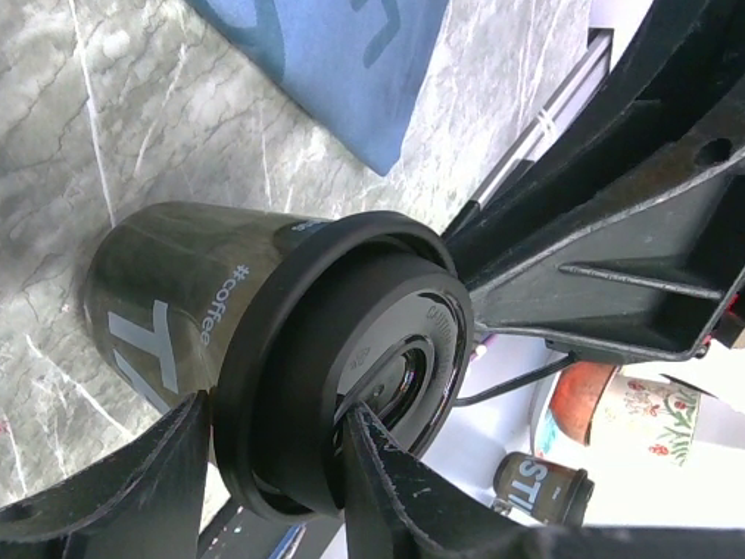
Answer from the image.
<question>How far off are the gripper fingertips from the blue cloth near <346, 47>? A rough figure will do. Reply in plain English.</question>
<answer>The gap is 17 cm.</answer>
